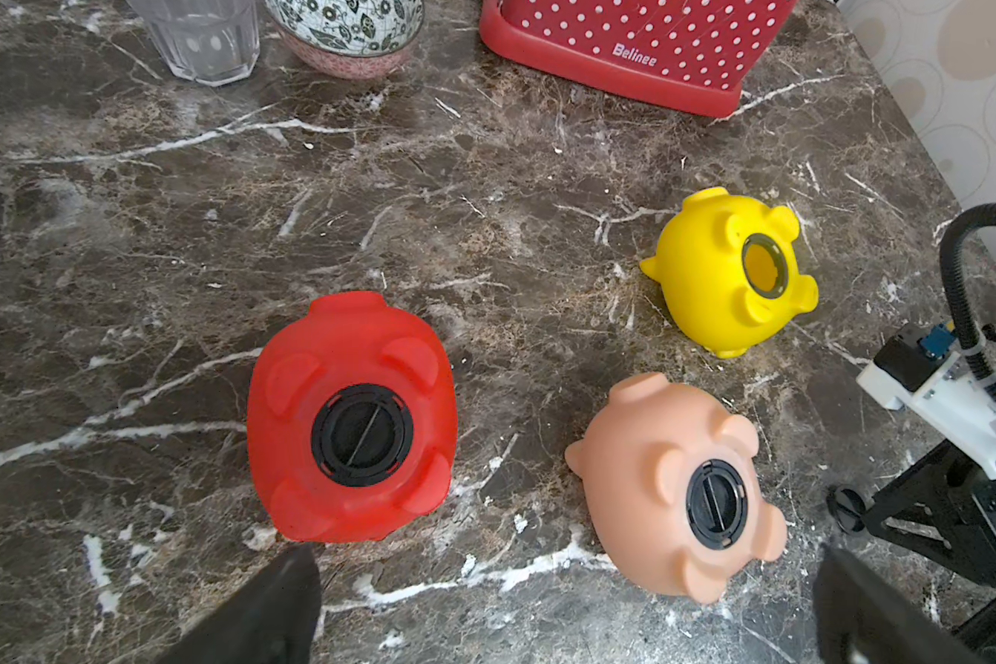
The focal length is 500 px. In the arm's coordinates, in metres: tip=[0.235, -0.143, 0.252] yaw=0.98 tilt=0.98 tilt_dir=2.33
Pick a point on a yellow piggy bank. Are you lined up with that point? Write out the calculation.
Yellow piggy bank: at (738, 289)
Where the gripper would land if lowered straight down: (440, 570)
Gap right in the picture ~ 0.174 m
Gap up in the picture ~ 0.160 m
Picture right, in the arm's axes = (cos(yaw), sin(yaw)) = (cos(0.98), sin(0.98)) = (0.557, 0.830)
Picture up, in the arm's axes = (-sin(yaw), cos(yaw)) = (-0.830, 0.557)
Move = gap right * picture right + gap up * picture up = 0.174 * (0.557, 0.830) + 0.160 * (-0.830, 0.557) = (-0.036, 0.234) m
Target = tip + move = (0.235, -0.143) + (-0.036, 0.234) = (0.199, 0.091) m
Length of the move = sqrt((-0.036)**2 + 0.234**2) = 0.237 m
Lined up (within 0.02 m)? 0.237 >= 0.02, so no
